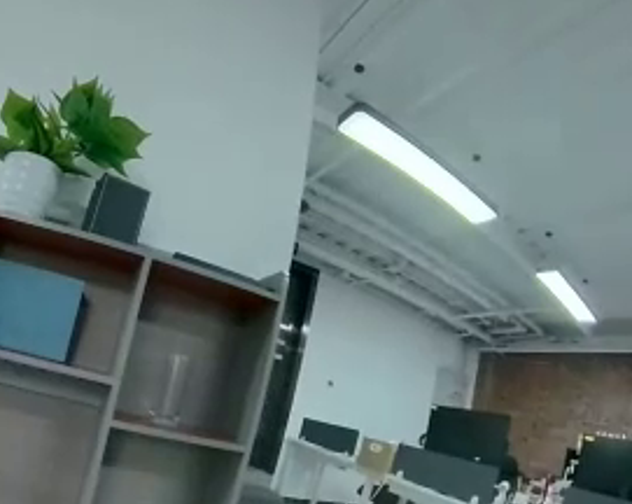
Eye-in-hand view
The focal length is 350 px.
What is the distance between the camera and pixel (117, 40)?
29.2 inches.
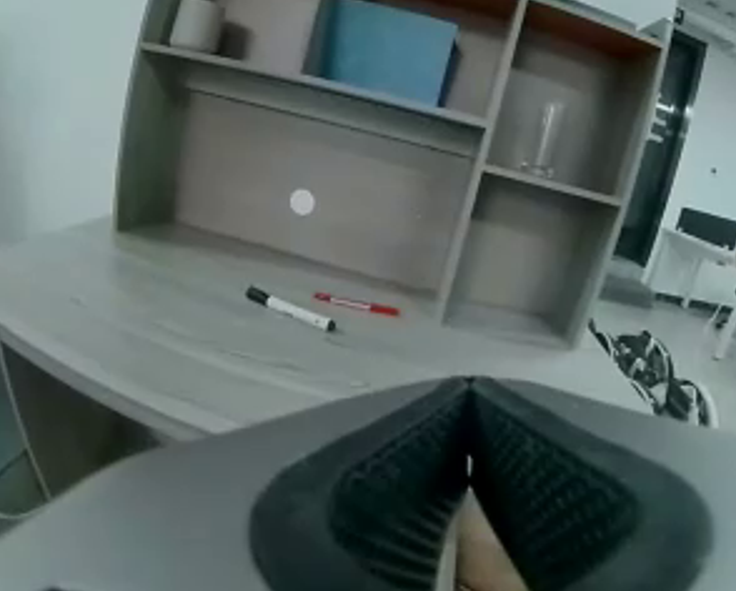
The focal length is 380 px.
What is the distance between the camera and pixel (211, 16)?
20.9 inches.
